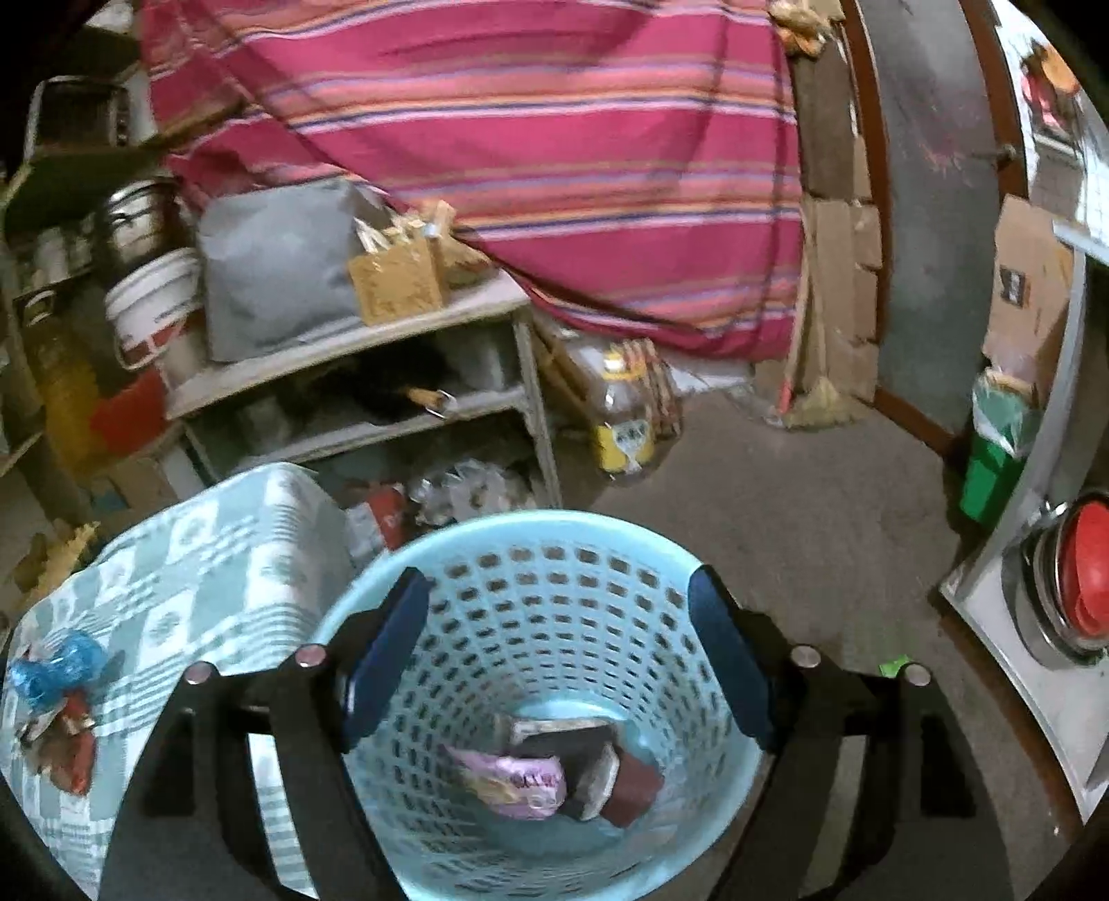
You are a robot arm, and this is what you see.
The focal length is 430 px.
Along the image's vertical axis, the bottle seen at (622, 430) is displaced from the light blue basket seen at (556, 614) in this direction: up.
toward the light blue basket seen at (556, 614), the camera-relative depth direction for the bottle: closer
